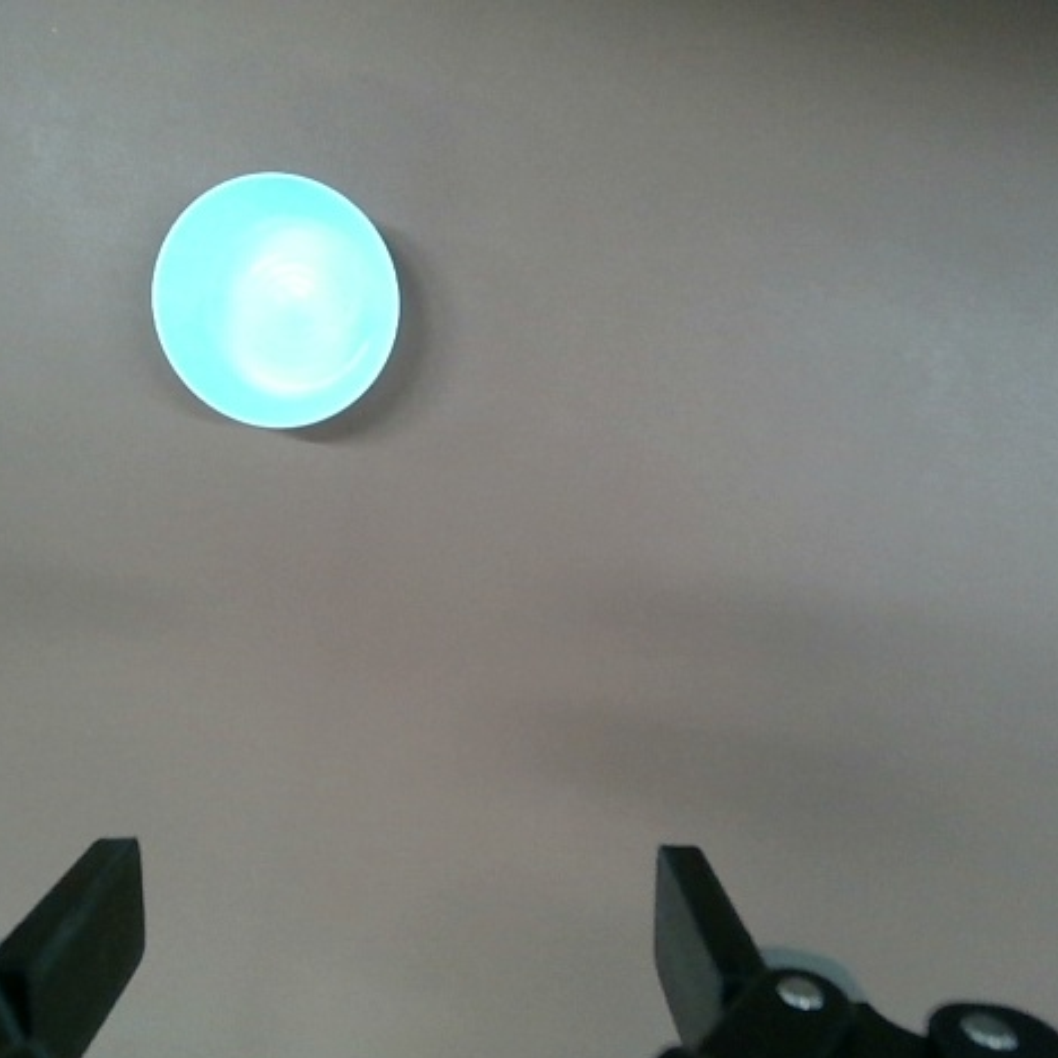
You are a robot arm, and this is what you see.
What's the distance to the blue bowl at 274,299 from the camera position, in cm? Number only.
45.6

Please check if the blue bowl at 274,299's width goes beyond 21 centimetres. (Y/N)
N.

